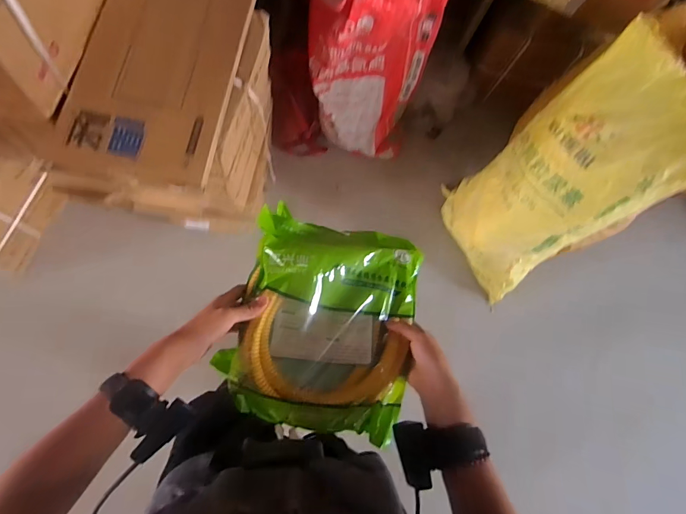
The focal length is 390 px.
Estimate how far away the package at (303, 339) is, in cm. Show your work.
Edge pixels: (355, 231), (294, 427)
Physical size: about 27.9 cm
Apparent size = sqrt((355 - 294)^2 + (427 - 231)^2) = 205 px
Depth = focal length * physical size / apparent size = 390 * 27.9 / 205 = 53.1 cm
